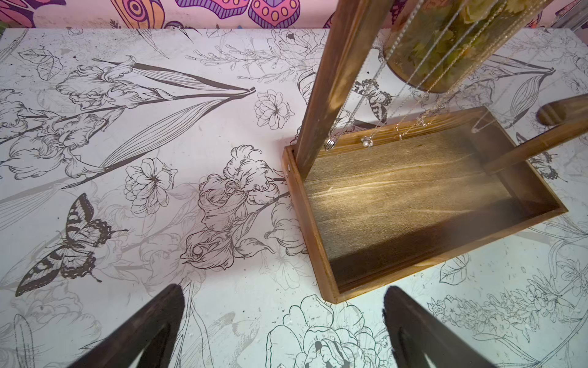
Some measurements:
The camera is separated from the point at (354, 205) by twenty-five centimetres.
Measured from the camera, the pendants near (366, 142) is twenty-six centimetres away.
The depth of the point at (238, 347) is eighteen centimetres.
The estimated distance from the point at (238, 347) to the pendants near (366, 142) is twenty-four centimetres.
Measured point to point, the point at (426, 220) and the point at (243, 69) are thirty-two centimetres apart.
Looking through the camera, the point at (243, 69) is about thirty-two centimetres away.
The estimated depth of the point at (198, 315) from the camera is nineteen centimetres.
The z-distance from the camera to the point at (469, 285) is twenty-three centimetres.
